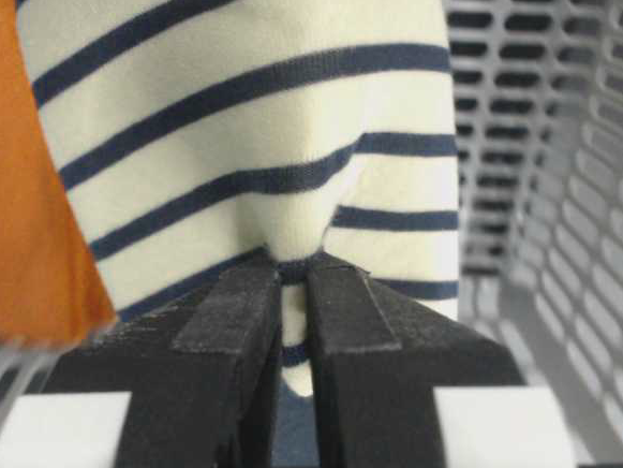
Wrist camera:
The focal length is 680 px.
Which is farther away in this picture, pixel (473, 192) or the orange cloth located at (27, 193)? If it isn't there, say "NOT_FOUND". Answer: pixel (473, 192)
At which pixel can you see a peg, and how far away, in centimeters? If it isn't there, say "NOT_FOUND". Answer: NOT_FOUND
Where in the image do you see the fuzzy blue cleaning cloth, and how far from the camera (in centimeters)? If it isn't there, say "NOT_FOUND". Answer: NOT_FOUND
